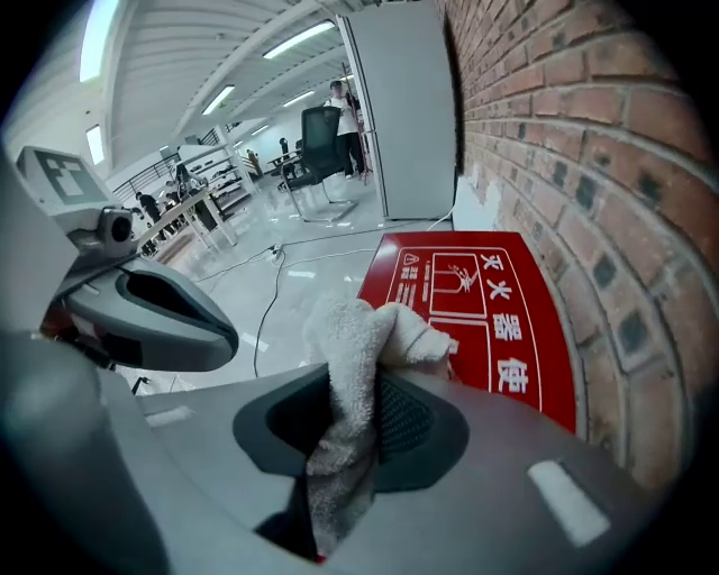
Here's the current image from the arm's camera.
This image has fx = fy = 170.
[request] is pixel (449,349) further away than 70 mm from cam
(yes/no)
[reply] yes
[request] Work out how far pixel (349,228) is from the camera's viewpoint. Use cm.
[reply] 139.8 cm
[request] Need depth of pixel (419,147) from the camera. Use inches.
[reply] 34.5 in
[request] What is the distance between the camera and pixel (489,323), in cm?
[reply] 11.0 cm
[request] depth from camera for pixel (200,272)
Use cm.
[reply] 162.9 cm
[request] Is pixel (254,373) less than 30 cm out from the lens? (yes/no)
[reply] no
